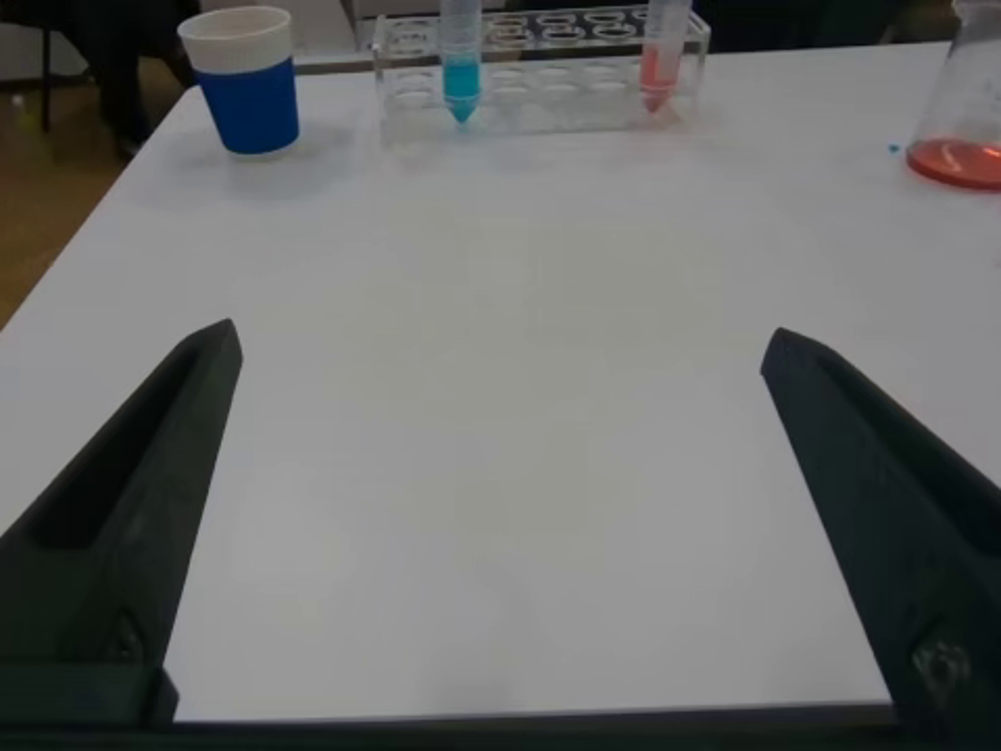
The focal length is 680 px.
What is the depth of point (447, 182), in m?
0.468
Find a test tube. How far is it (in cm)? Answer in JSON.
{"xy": [655, 63], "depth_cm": 48.8}
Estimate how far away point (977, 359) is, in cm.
31.6
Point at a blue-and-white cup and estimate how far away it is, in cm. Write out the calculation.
Position in the image: (249, 124)
Edge pixels: (201, 85), (292, 78)
Size in the image = sqrt((292 - 201)^2 + (85 - 78)^2) = 91 px
Real size ≈ 6.3 cm
Depth = focal length * real size / size in the image = 680 * 6.3 / 91 = 47.1 cm
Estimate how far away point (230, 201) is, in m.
0.464
